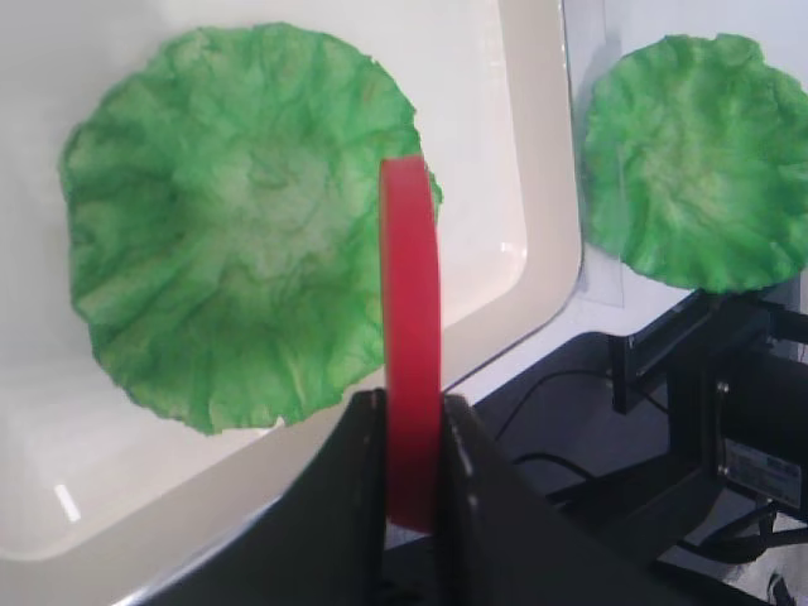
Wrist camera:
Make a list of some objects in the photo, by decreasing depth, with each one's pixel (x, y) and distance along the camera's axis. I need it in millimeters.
1. green lettuce leaf: [696, 150]; 281 mm
2. white tray: [101, 496]; 191 mm
3. green lettuce leaf: [221, 196]; 177 mm

